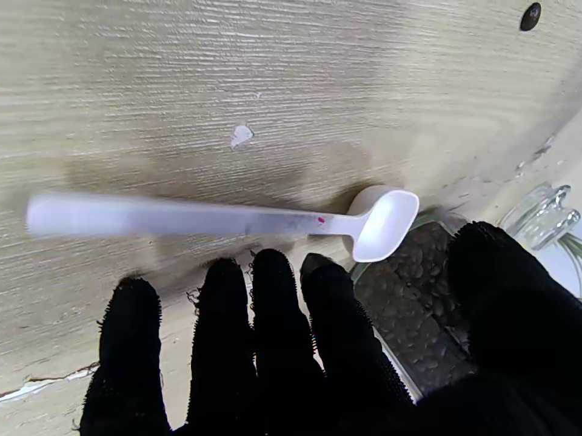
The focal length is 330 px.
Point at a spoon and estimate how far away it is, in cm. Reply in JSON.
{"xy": [218, 218], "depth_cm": 13.7}
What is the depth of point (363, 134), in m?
0.149
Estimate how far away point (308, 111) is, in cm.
12.2
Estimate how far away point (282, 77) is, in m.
0.107
